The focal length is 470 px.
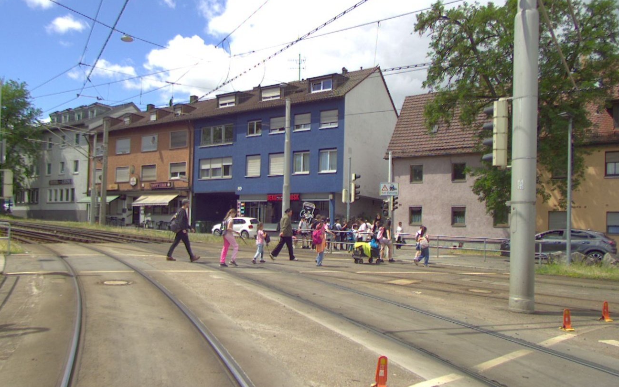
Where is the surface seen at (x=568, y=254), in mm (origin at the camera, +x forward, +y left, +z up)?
(17432, -8807, -2048)

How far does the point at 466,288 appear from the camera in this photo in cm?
1041

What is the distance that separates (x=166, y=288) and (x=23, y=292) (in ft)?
7.88

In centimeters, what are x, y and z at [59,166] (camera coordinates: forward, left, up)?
(5110, 2835, 308)

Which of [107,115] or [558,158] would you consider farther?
[107,115]

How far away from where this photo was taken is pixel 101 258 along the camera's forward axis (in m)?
12.5

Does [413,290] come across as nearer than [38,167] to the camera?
Yes

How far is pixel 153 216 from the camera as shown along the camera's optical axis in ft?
142

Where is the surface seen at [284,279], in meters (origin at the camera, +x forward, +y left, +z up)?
(10.29, 0.57, -1.81)

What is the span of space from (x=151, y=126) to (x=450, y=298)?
131 feet

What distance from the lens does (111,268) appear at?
10.6 metres

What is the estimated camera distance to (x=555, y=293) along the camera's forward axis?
34.7ft

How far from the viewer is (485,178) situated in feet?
83.1

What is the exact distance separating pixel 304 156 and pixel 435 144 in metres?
9.48

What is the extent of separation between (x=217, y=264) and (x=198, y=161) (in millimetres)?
29059

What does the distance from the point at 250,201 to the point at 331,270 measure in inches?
1056

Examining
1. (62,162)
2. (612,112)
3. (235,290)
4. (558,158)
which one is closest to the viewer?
(235,290)

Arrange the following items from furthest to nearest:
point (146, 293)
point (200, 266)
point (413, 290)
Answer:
1. point (200, 266)
2. point (413, 290)
3. point (146, 293)

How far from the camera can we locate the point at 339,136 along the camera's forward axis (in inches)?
1342

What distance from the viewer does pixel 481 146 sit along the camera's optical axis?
96.5 feet

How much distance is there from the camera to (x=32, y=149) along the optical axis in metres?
50.6

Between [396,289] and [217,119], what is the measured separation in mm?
32809
